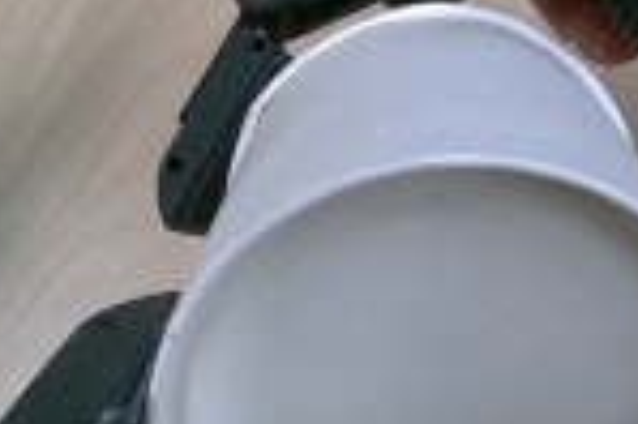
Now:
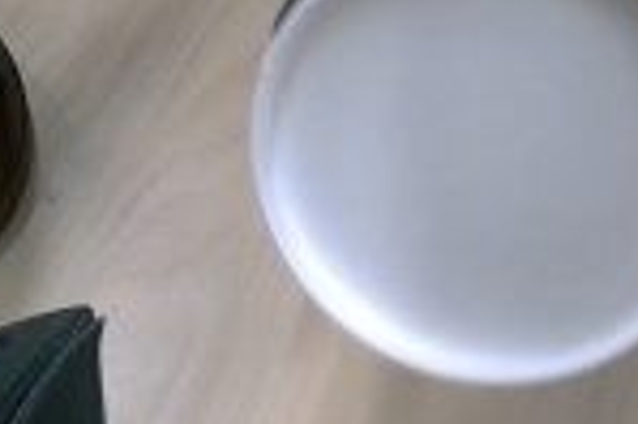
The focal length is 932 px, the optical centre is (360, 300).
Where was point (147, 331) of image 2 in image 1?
hidden
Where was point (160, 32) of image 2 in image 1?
[76, 108]
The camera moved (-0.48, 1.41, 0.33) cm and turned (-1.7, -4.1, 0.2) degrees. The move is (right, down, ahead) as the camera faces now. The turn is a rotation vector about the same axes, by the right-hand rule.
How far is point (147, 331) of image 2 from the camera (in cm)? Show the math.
Match in image 1: hidden, so can't triangulate
Estimated depth ≈ 21.9 cm
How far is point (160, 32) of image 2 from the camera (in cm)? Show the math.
Match in image 1: (76, 108)
Lens distortion: small
Without the rotation = (76, 108) rotated by (1.7, 4.1, -0.2) degrees = (145, 84)
Shift in y = 84 - 32 = 52 px
Pixels from centre = 84 - 300 = -216 px
Depth = (focal length * move down - pixels from centre * move ahead) / shift = (932 * 1.41 - (-216) * 0.33) / 52 = (1314.12 - (-71.28)) / 52 = 1385.4 / 52 = 26.6 cm
